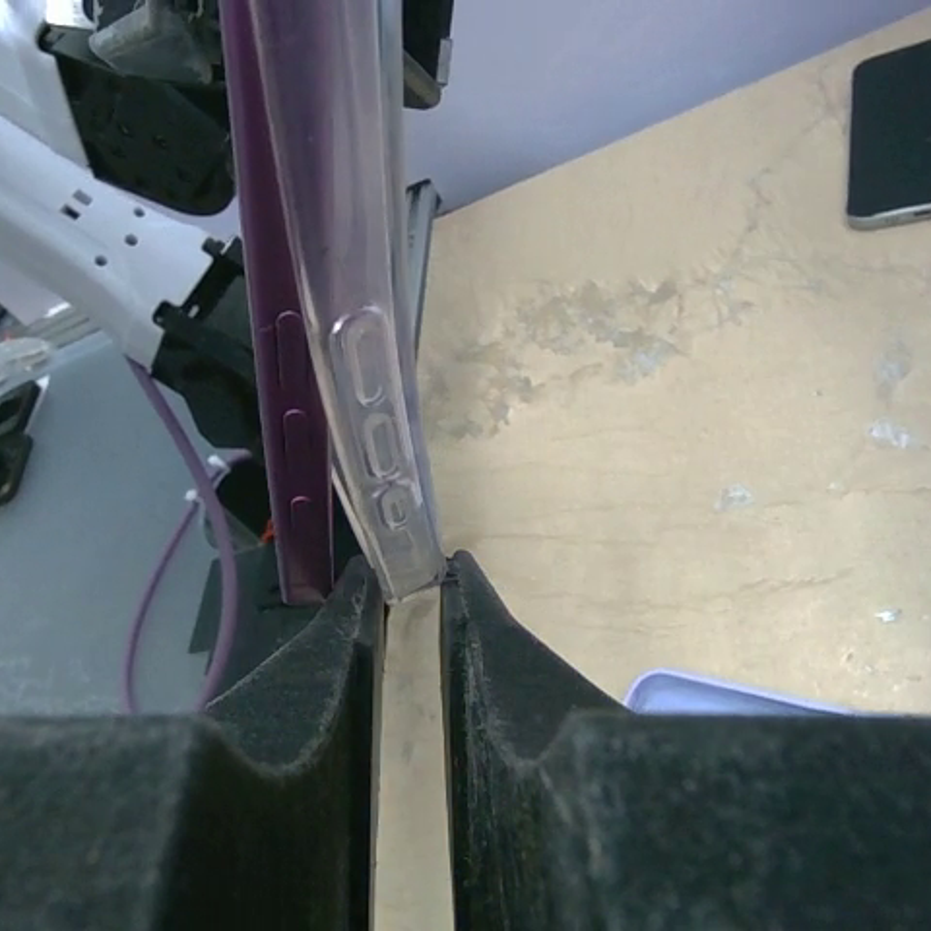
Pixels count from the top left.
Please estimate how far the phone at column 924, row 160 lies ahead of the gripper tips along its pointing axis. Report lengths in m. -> 0.319
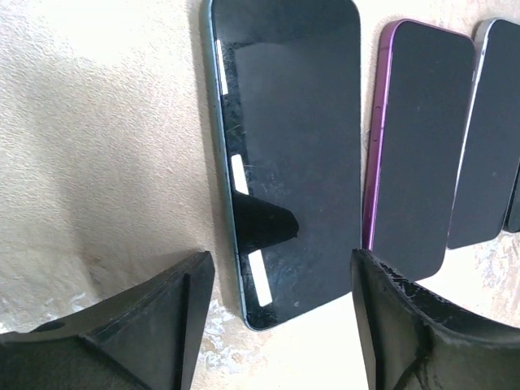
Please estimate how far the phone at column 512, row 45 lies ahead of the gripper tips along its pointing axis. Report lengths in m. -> 0.130
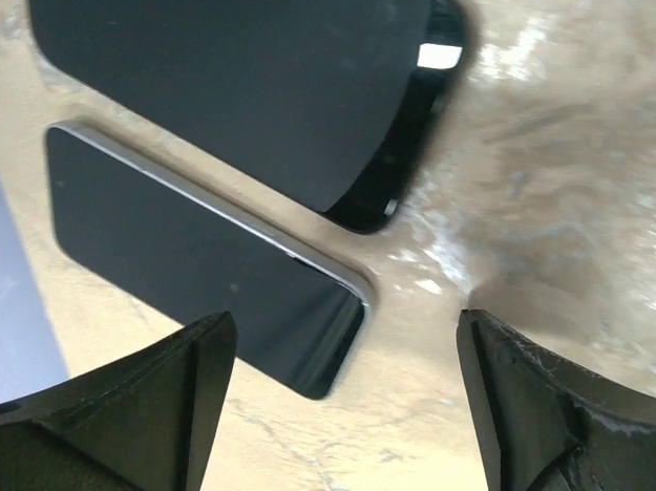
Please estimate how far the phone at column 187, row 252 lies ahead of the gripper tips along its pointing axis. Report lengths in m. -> 0.037
